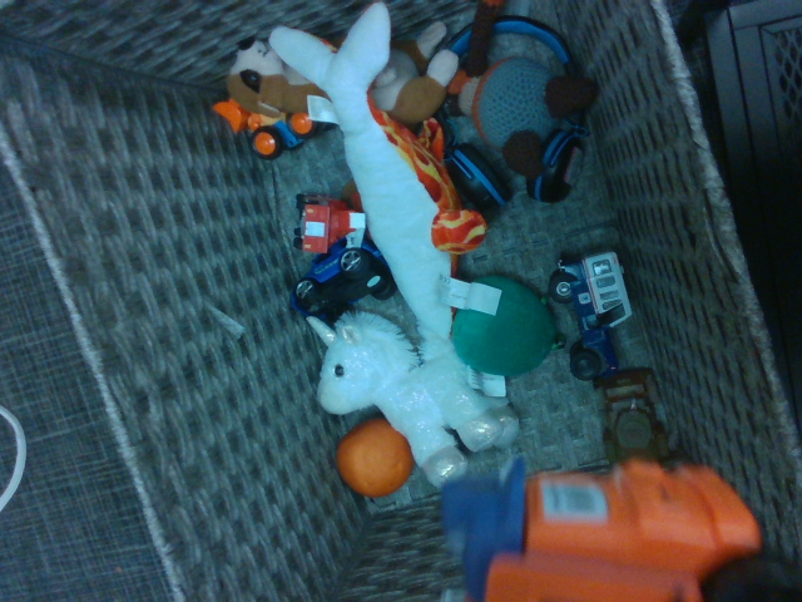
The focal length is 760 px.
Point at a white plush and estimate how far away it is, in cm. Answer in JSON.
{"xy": [371, 364], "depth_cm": 40.4}
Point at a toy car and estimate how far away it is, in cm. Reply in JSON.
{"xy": [592, 281], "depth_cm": 37.6}
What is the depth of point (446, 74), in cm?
36.0
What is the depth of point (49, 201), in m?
0.267
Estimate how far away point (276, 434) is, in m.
0.369
